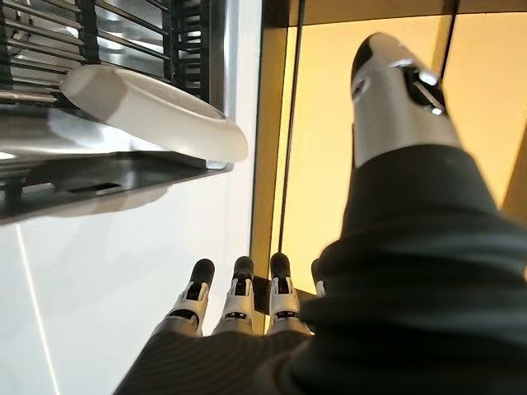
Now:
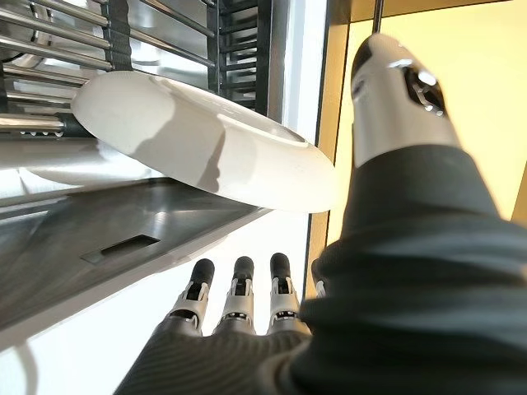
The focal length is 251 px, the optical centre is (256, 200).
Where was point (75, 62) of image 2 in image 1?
[58, 56]
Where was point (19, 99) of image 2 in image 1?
[19, 81]
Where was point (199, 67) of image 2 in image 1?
[156, 59]
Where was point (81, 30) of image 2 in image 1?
[61, 32]
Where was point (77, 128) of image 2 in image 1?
[66, 102]
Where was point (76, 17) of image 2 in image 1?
[56, 23]
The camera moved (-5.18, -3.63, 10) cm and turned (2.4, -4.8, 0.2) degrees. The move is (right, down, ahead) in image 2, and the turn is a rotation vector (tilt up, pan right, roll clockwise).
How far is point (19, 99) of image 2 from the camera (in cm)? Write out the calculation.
Match in image 1: (19, 81)
Lens distortion: small
Without the rotation = (19, 81) rotated by (-2.4, 4.8, -0.2) degrees = (59, 102)
Parallax in x = 59 - 19 = 40 px
Pixels from centre = 59 - 256 = -197 px
Depth = (focal length * move right - pixels from centre * move ahead) / parallax = (251 * (-5.18) - (-197) * 10) / 40 = (-1300.18 - (-1970)) / 40 = 669.82 / 40 = 16.7 cm
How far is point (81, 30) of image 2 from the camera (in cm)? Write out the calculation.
Match in image 1: (61, 32)
Lens distortion: small
Without the rotation = (61, 32) rotated by (-2.4, 4.8, -0.2) degrees = (97, 56)
Parallax in y = 56 - 30 = 26 px
Pixels from centre = 56 - 200 = -144 px
Depth = (focal length * move down - pixels from centre * move ahead) / parallax = (251 * (-3.63) - (-144) * 10) / 26 = (-911.13 - (-1440)) / 26 = 528.87 / 26 = 20.3 cm
